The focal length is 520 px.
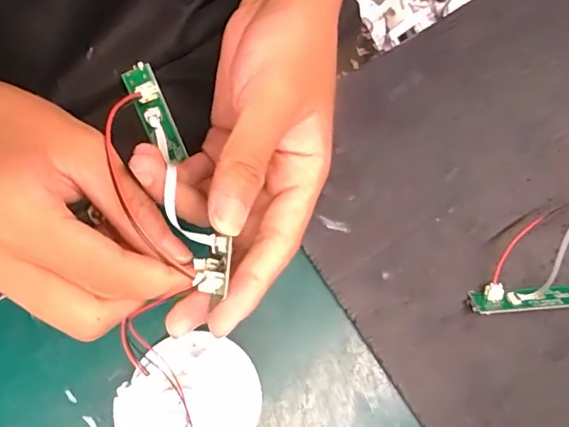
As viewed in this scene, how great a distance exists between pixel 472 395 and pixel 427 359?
3.1cm

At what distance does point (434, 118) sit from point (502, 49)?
0.063 m

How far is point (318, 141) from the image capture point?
226 mm

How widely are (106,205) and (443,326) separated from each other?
0.200 meters

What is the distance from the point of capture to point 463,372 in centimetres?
29.3

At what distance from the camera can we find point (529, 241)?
0.310m

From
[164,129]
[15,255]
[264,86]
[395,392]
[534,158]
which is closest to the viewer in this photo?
[15,255]

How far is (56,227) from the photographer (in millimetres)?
181

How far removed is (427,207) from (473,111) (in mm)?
68

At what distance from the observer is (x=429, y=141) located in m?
0.325

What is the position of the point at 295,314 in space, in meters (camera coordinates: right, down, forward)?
(0.007, 0.060, 0.300)

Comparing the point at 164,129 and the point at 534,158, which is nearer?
the point at 164,129

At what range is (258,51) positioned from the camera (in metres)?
0.215

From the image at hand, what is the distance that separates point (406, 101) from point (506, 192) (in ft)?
0.270

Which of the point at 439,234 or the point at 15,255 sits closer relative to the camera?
the point at 15,255

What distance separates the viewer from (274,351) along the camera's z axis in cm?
29.5

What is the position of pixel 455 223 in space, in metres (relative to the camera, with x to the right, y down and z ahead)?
(0.103, 0.006, 0.311)

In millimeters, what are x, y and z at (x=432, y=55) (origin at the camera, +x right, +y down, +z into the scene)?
(93, -98, 329)

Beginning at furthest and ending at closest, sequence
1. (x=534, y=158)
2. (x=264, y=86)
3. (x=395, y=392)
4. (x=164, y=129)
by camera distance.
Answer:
(x=534, y=158)
(x=395, y=392)
(x=164, y=129)
(x=264, y=86)

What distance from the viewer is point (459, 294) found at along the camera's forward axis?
301 millimetres

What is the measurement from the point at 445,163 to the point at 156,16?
19.4 centimetres

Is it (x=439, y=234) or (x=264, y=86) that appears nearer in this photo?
(x=264, y=86)

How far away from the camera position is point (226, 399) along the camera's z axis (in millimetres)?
252
